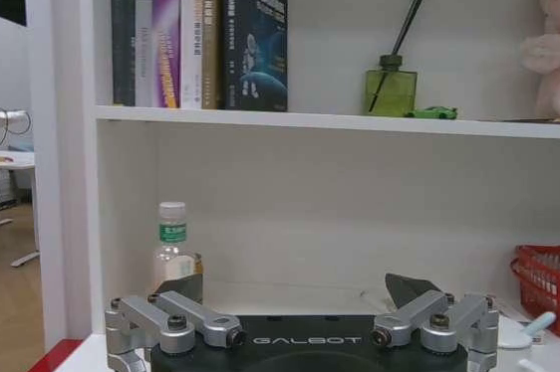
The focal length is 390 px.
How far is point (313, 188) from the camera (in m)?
0.781
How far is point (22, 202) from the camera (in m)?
4.857
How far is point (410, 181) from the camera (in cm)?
76.8
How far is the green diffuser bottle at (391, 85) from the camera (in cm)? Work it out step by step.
Real size ~ 8.8 cm
Edges: (366, 84), (416, 87)
Size in the image = sqrt((416 - 366)**2 + (87 - 84)**2) = 50 px
Distance = focal length * real size / size in the image = 390 * 8.8 / 50 = 68.6 cm
